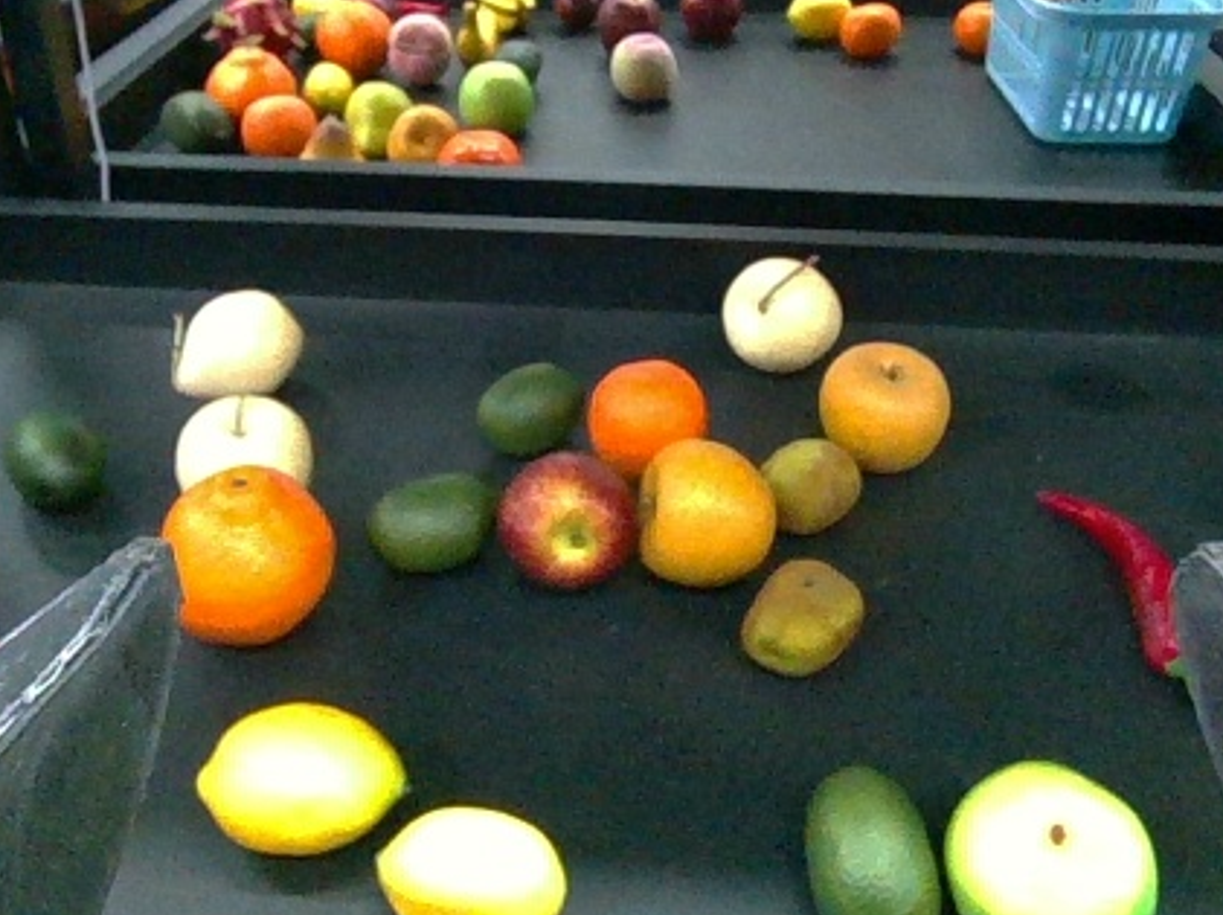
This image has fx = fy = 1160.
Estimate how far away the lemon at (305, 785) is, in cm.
54.8
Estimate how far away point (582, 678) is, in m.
0.638
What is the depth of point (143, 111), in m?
1.318
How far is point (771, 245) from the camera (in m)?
0.940
